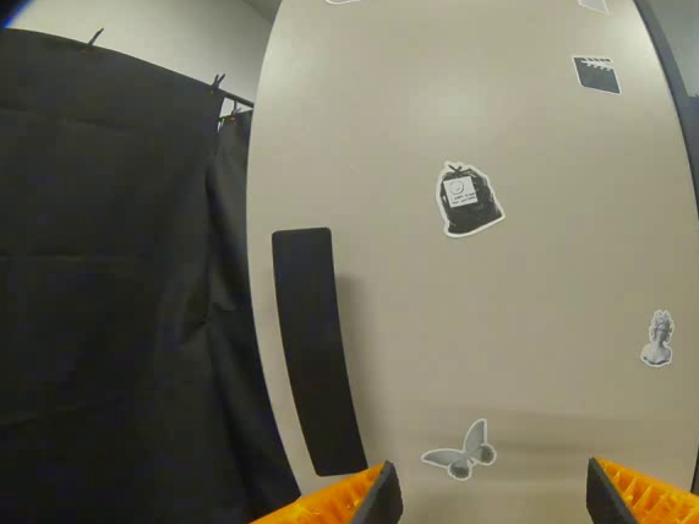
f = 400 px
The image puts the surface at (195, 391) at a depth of 92.9 cm.
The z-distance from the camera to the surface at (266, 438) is 92.6 cm.
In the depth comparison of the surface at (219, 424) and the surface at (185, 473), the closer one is the surface at (185, 473).
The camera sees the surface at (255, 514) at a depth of 85.1 cm.
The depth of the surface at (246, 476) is 90.8 cm.
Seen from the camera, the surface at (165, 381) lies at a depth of 88.4 cm.
